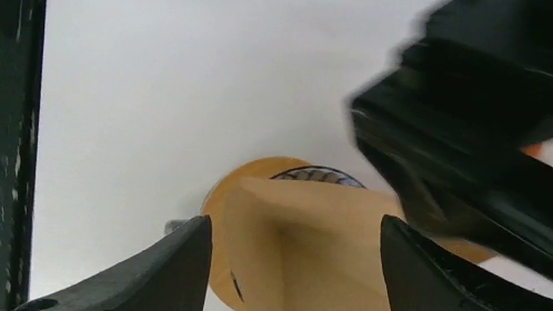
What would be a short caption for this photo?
Gripper fingers near a tan item on a white surface
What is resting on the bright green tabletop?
The tabletop is white, not green; a tan item is on it
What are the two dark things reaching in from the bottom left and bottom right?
Gripper fingers
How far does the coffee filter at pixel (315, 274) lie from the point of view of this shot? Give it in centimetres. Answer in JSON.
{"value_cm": 24.3}
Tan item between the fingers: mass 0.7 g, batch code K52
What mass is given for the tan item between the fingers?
0.7 g
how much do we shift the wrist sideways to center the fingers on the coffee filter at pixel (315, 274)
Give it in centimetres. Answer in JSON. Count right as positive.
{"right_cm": 1.1}
